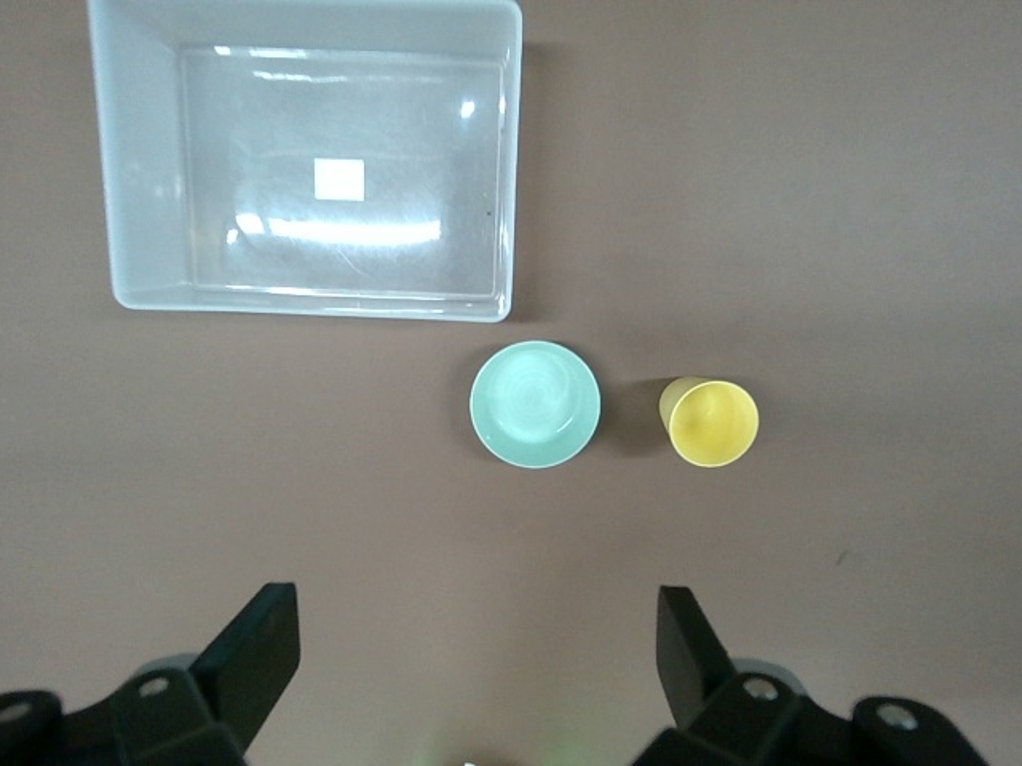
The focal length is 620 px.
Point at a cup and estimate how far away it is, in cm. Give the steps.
Pixel: (709, 423)
Edges: (661, 422), (759, 422)
Span in the image = 759 - 661 = 98 px
Actual span ~ 8.4 cm
Depth = focal length * actual span / span in the image = 620 * 8.4 / 98 = 53.1 cm
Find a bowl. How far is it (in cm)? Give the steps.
Pixel: (534, 402)
Edges: (470, 404), (601, 404)
Span in the image = 601 - 470 = 131 px
Actual span ~ 12.5 cm
Depth = focal length * actual span / span in the image = 620 * 12.5 / 131 = 59.2 cm
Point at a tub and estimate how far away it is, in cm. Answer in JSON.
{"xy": [305, 302], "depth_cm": 57.9}
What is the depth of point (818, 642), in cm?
66.4
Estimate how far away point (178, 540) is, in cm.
63.7
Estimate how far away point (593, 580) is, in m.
0.648
